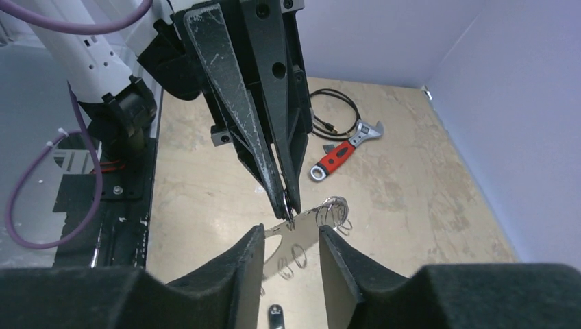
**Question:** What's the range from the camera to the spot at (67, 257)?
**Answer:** 40.2 cm

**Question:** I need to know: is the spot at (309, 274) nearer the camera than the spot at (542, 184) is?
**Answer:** yep

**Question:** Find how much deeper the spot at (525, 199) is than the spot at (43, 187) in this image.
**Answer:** 19.0 cm

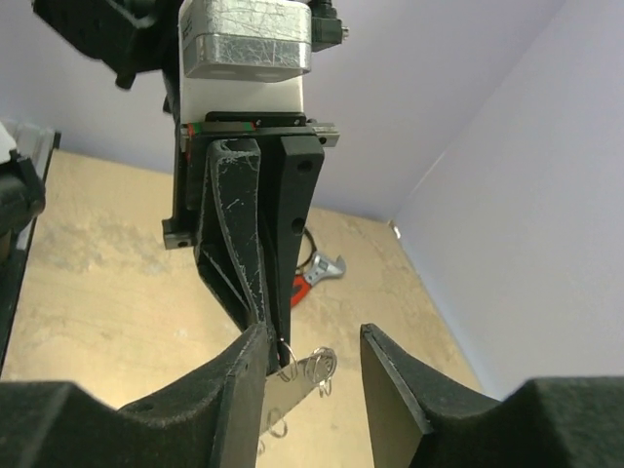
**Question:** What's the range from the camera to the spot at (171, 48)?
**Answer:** 26.2 cm

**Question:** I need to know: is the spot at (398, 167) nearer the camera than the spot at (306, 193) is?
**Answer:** nope

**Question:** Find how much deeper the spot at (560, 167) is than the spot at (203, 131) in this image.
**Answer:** 54.2 cm

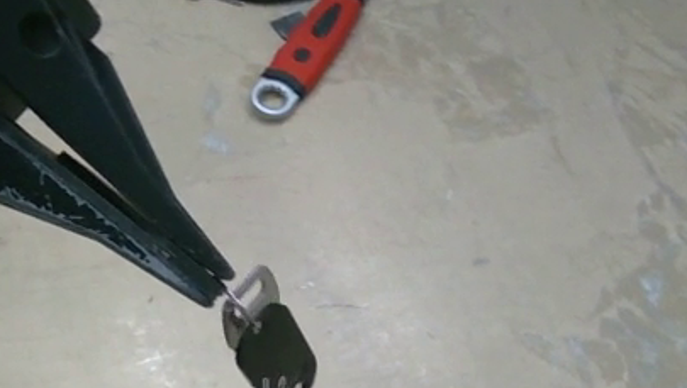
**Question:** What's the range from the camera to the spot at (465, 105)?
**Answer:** 55.1 cm

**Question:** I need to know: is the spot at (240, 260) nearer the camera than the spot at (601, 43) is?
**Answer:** yep

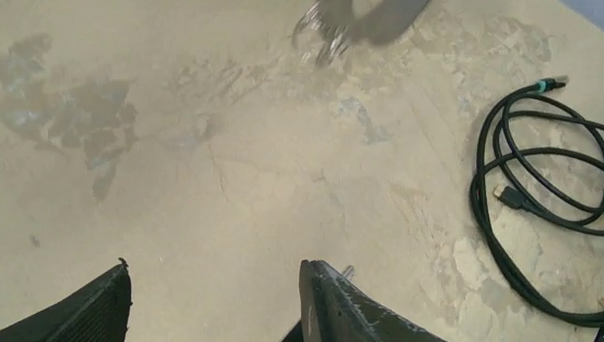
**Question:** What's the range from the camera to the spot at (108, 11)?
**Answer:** 42.8 cm

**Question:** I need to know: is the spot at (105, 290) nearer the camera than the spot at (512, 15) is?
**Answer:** yep

